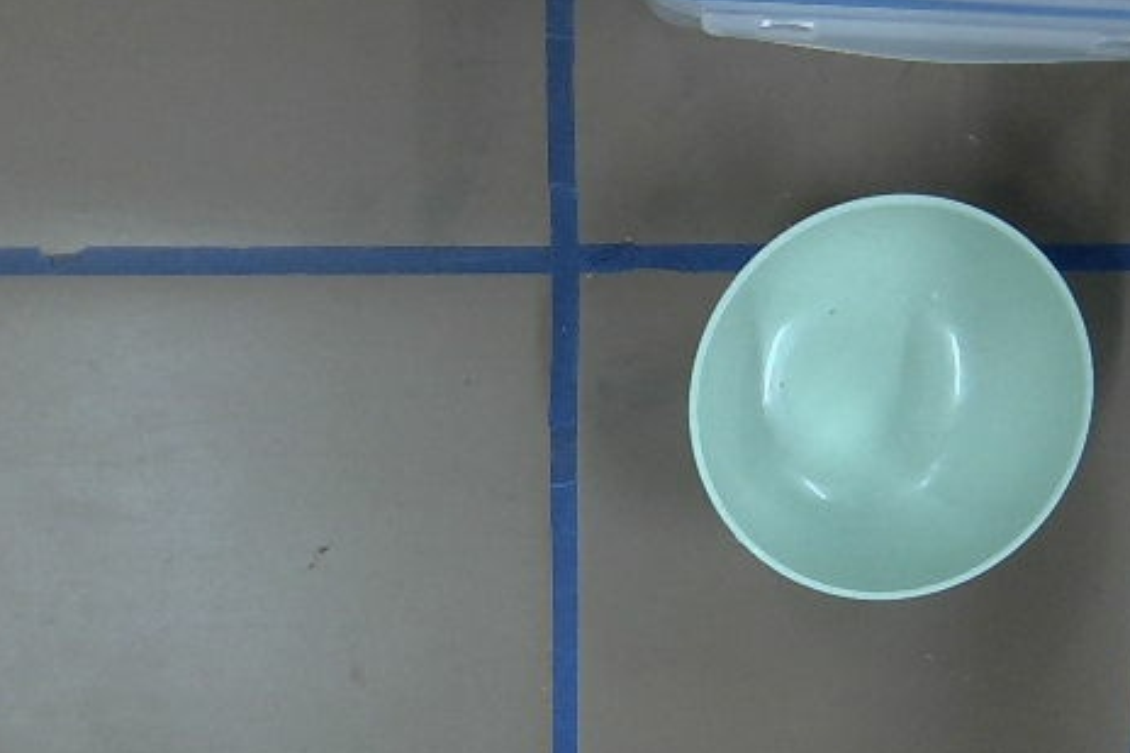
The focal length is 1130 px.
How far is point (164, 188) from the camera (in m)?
0.408
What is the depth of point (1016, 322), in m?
0.393
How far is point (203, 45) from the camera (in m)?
0.399
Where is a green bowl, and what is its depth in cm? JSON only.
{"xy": [894, 369], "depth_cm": 42.4}
